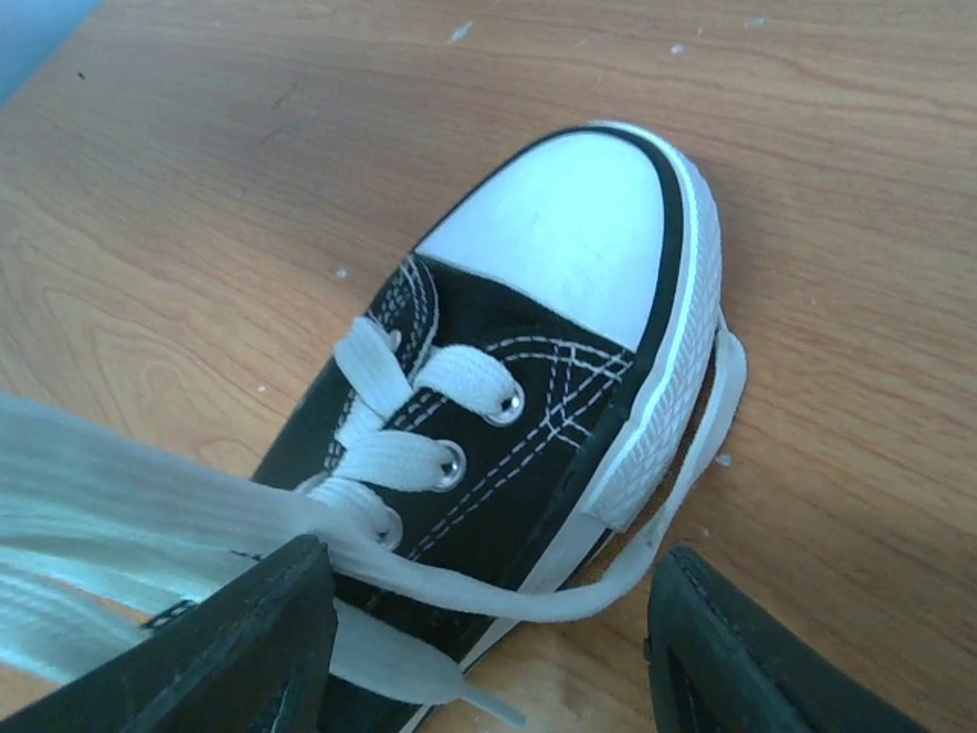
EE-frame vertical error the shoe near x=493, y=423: up: 1.2 centimeters
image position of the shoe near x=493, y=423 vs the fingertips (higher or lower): higher
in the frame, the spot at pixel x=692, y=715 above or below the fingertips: below
